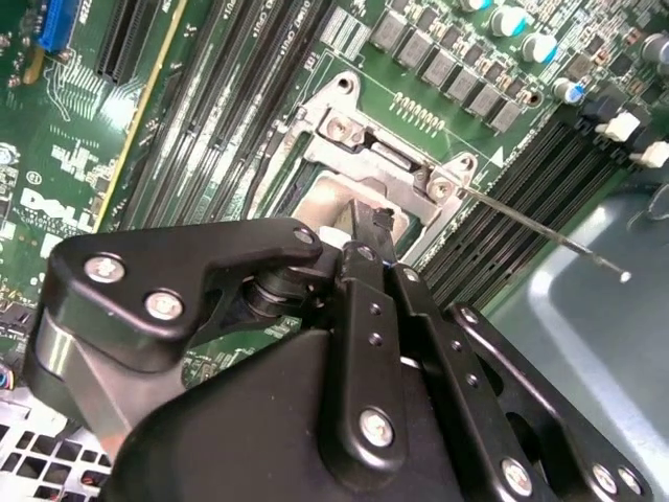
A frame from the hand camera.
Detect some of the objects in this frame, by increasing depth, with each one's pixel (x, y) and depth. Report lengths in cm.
- blue connector: [61, 15], 12.0 cm
- black expansion slot: [125, 35], 12.3 cm
- silver capacitor: [506, 20], 12.8 cm
- black expansion slot: [223, 73], 13.7 cm
- white connector: [621, 128], 13.7 cm
- black expansion slot: [274, 86], 14.1 cm
- silver capacitor: [572, 93], 14.1 cm
- green motherboard: [115, 115], 14.3 cm
- white connector: [656, 154], 14.4 cm
- black expansion slot: [567, 164], 16.0 cm
- perforated metal panel: [35, 464], 22.5 cm

